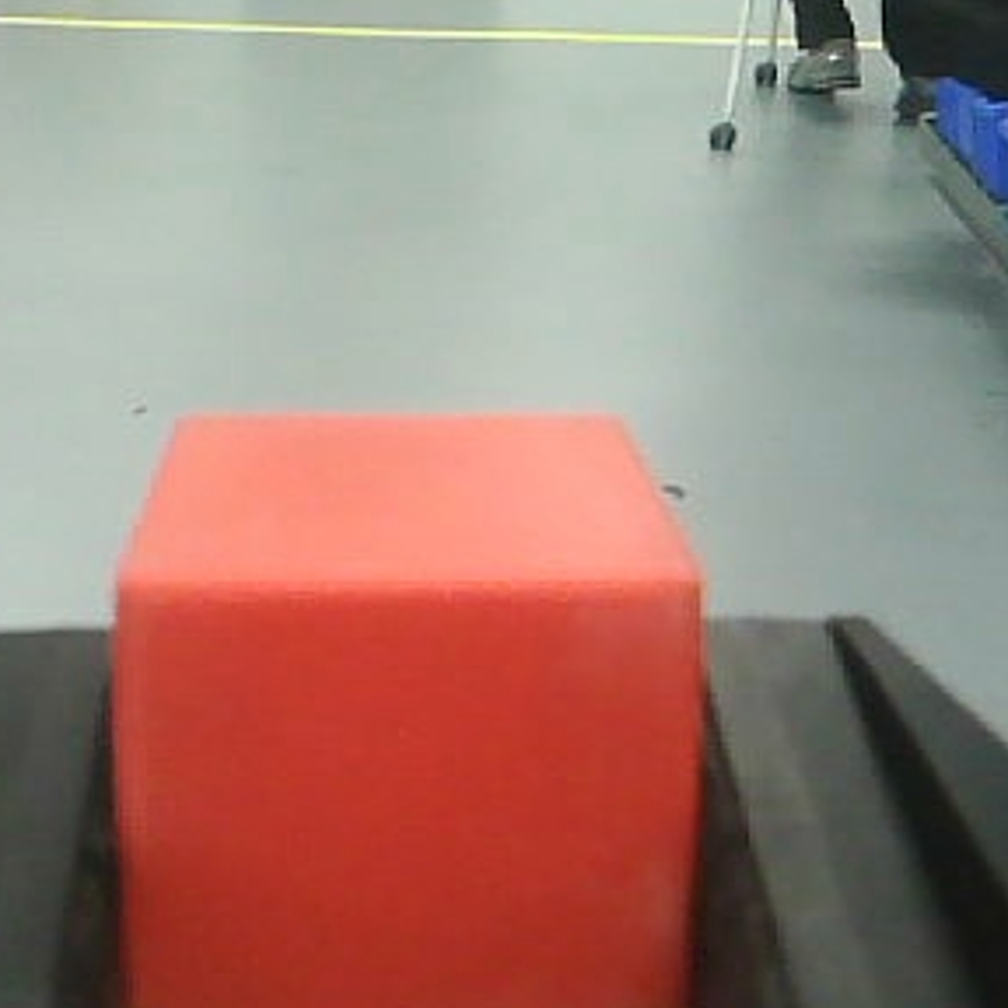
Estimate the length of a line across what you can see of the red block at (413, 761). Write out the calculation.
Physical span ≈ 3.2 cm
Edge pixels: (117, 761), (698, 761)
Apparent span = 698 − 117 = 581 px
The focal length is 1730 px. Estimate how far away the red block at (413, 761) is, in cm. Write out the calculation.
Depth = focal length × physical span ÷ apparent span = 1730 × 3.2 ÷ 581 = 9.5 cm
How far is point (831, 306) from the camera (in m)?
2.688
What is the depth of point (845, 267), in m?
2.837
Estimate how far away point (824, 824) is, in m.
0.092
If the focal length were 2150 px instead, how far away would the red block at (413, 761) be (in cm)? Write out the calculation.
Depth = focal length × physical span ÷ apparent span = 2150 × 3.2 ÷ 581 = 11.8 cm
